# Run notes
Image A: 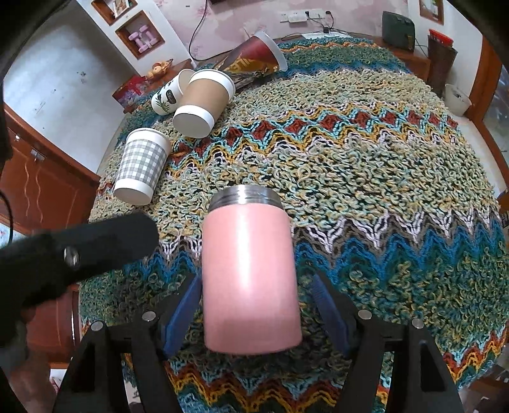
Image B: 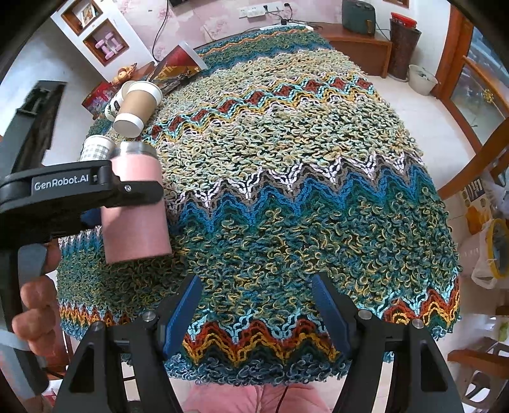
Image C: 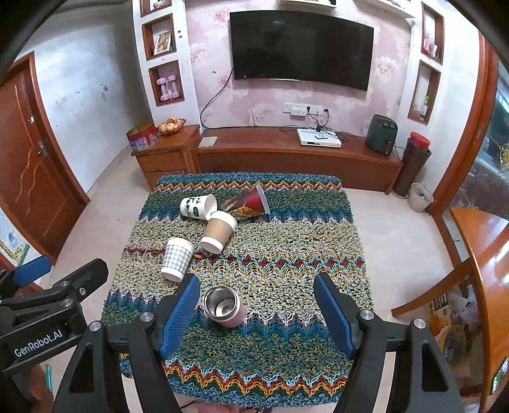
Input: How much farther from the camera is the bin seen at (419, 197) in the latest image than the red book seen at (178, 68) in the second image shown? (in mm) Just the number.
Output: 1032
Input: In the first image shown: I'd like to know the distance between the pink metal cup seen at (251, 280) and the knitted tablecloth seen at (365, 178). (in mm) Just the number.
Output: 138
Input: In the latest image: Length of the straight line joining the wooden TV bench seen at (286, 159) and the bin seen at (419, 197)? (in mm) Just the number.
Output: 1241
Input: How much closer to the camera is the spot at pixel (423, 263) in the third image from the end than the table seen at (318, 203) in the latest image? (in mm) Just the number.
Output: 437
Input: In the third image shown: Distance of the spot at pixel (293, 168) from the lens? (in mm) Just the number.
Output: 1445
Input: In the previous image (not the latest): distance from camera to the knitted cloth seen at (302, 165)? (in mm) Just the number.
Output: 179
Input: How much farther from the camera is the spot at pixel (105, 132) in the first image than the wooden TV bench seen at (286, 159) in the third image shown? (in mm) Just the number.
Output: 246
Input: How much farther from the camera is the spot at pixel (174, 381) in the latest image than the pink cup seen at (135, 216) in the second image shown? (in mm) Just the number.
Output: 142
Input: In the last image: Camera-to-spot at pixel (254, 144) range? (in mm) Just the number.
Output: 1376
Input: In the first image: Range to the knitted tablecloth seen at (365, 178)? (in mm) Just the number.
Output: 158
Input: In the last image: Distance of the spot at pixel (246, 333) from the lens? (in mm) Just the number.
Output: 348
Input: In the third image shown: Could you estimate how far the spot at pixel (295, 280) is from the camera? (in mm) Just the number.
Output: 412
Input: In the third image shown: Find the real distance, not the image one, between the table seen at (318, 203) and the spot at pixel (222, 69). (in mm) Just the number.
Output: 1386
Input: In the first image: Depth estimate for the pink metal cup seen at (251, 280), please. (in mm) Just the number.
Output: 101
